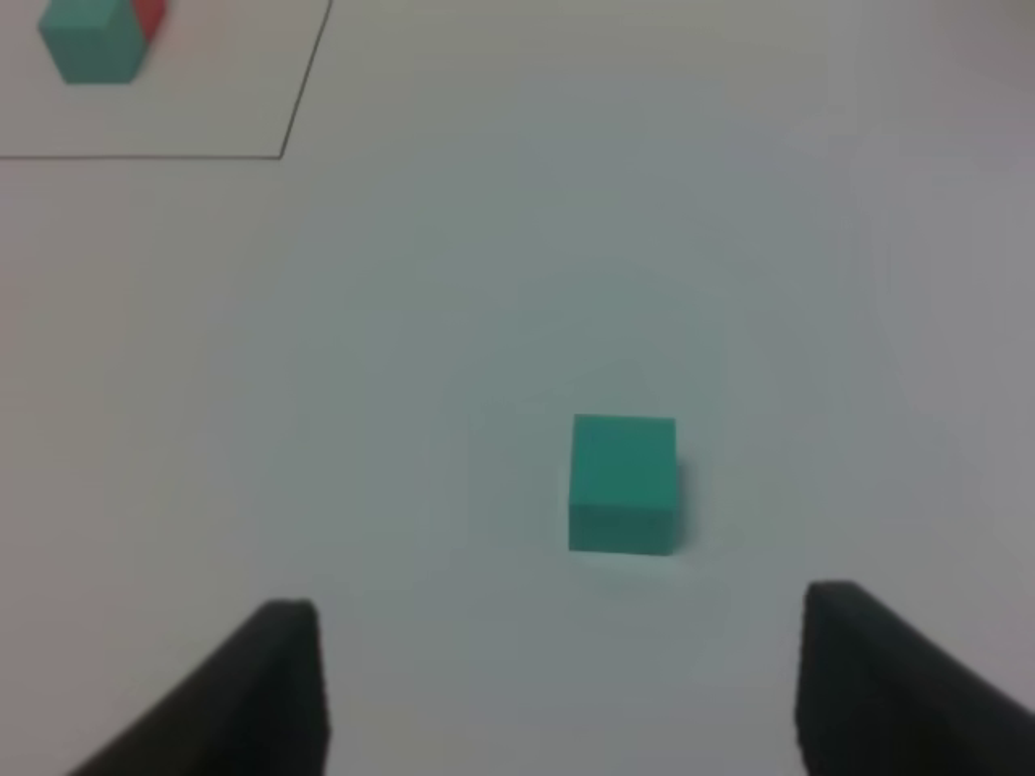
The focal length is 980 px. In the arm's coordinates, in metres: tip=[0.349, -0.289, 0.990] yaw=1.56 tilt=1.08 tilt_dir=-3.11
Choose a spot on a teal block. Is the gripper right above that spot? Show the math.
Teal block: pixel (623, 482)
Spot straight below the gripper: below the image
Gap right in the image ≈ 0.032 m
Gap up in the image ≈ 0.152 m
Image right, in the arm's axes = (cos(yaw), sin(yaw)) = (cos(1.56), sin(1.56)) = (0.011, 1.000)
Image up, in the arm's axes = (-sin(yaw), cos(yaw)) = (-1.000, 0.011)
Move = gap right × image right + gap up × image up = 0.032 × (0.011, 1.000) + 0.152 × (-1.000, 0.011) = (-0.152, 0.034) m
Target = tip + move = (0.349, -0.289) + (-0.152, 0.034) = (0.197, -0.255) m
Length of the move = √((-0.152)² + 0.034²) = 0.156 m
Lined up (within 0.02 m)? 0.156 ≥ 0.02, so no
